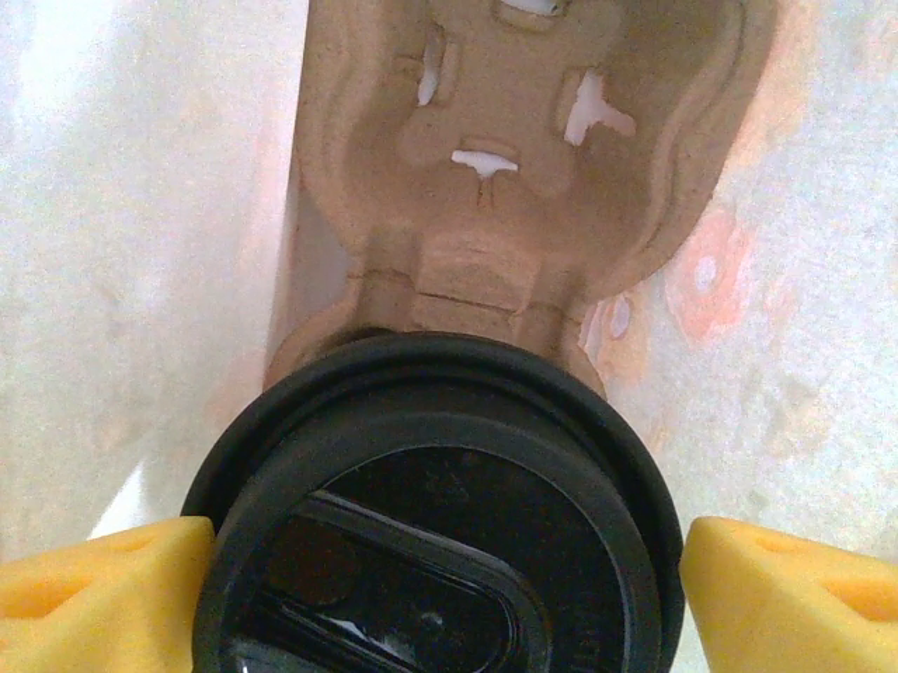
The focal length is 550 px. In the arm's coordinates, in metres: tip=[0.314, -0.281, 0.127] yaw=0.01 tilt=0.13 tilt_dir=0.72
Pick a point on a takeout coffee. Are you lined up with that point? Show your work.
Takeout coffee: at (421, 463)
Where the gripper would land: (449, 541)
Offset right in the picture ~ -0.005 m
Offset up in the picture ~ 0.016 m
Picture right, in the arm's axes = (cos(yaw), sin(yaw)) = (cos(0.01), sin(0.01)) = (1.000, 0.010)
Picture up, in the arm's axes = (-sin(yaw), cos(yaw)) = (-0.010, 1.000)
Move = offset right * picture right + offset up * picture up = -0.005 * (1.000, 0.010) + 0.016 * (-0.010, 1.000) = (-0.005, 0.016) m
Goal = tip + move = (0.314, -0.281) + (-0.005, 0.016) = (0.309, -0.265) m
Length of the move = sqrt((-0.005)**2 + 0.016**2) = 0.017 m
Lined up (within 0.02 m)? 0.017 < 0.02, so yes
